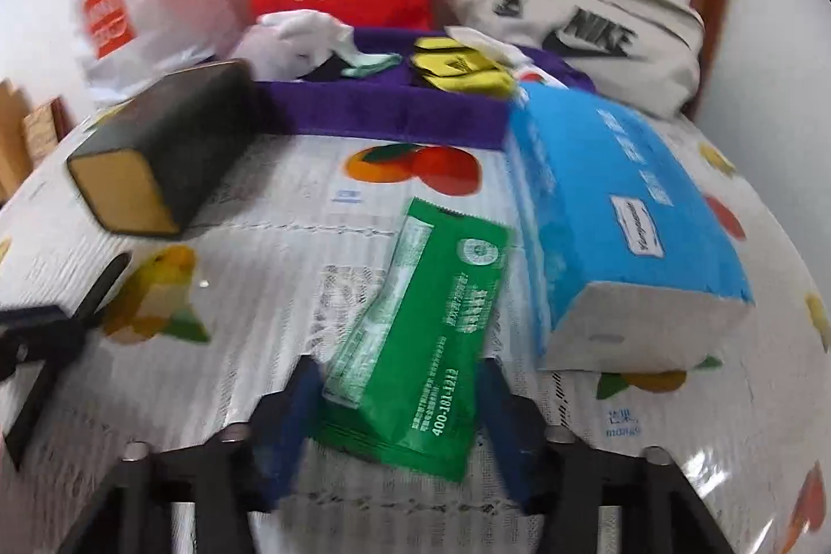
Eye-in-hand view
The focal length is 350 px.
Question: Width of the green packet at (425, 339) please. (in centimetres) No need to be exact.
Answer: Around 5 centimeters.

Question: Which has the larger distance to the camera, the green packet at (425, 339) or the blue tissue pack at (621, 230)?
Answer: The green packet.

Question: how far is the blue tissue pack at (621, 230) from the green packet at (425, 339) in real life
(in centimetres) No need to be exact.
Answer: Around 8 centimeters.

